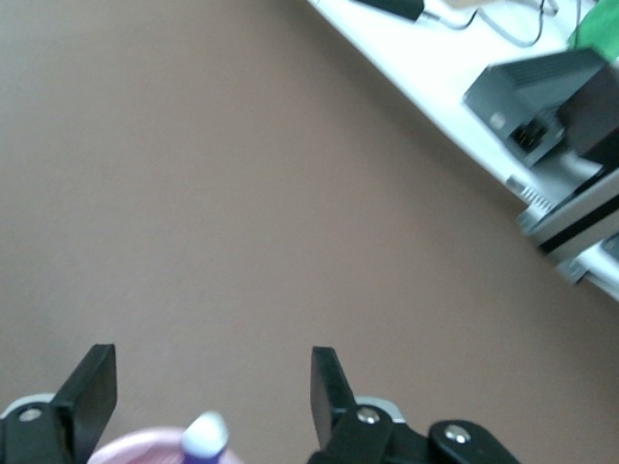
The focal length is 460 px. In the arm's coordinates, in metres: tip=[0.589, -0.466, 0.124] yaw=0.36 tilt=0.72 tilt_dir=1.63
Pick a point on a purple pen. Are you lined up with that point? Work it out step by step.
Purple pen: at (204, 440)
Where the gripper would land if lowered vertically: (170, 420)
Gap right in the image ≈ 0.012 m
Gap up in the image ≈ -0.015 m
Image right, in the arm's axes = (cos(yaw), sin(yaw)) = (cos(0.36), sin(0.36)) = (0.936, 0.352)
Image up, in the arm's axes = (-sin(yaw), cos(yaw)) = (-0.352, 0.936)
Move = gap right · image right + gap up · image up = 0.012 · (0.936, 0.352) + (-0.015) · (-0.352, 0.936) = (0.017, -0.010) m
New position = tip + move = (0.589, -0.466) + (0.017, -0.010) = (0.606, -0.476) m
Distance to move = √(0.017² + (-0.010)²) = 0.01972 m
Lined up (within 0.02 m)? 0.01972 < 0.02, so yes
